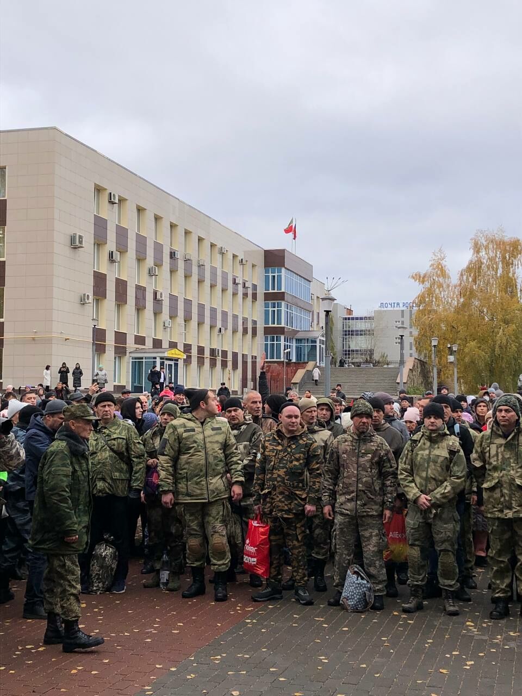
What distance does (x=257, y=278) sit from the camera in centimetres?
6894

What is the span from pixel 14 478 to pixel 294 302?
65.5 meters

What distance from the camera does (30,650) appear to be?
6.70 meters

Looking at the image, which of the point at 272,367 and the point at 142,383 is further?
the point at 272,367

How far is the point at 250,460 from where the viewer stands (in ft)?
30.2

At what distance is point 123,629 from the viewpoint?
7.26 metres

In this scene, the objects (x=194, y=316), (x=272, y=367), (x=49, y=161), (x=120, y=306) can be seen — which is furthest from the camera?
(x=272, y=367)

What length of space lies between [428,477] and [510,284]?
4236 cm

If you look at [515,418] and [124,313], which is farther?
[124,313]

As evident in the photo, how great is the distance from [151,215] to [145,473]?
136ft

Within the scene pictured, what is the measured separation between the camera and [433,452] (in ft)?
26.6

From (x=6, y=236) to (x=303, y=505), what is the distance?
34.4 m

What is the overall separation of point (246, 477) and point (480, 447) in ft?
9.19

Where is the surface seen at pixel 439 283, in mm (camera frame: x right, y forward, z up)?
(11509, 49656, 4200)

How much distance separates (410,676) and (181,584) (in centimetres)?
380

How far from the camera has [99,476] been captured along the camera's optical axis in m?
8.64

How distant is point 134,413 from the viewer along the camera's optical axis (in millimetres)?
10648

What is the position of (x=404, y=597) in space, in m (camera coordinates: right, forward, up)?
(1.58, 8.45, -2.74)

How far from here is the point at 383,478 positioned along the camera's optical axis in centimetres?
818

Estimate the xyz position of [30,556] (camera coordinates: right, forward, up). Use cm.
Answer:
(-230, 765, -208)

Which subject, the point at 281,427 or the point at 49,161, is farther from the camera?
the point at 49,161

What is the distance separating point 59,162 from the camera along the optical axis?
38.7 metres

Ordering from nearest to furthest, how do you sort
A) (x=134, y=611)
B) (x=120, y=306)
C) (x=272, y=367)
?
(x=134, y=611) < (x=120, y=306) < (x=272, y=367)
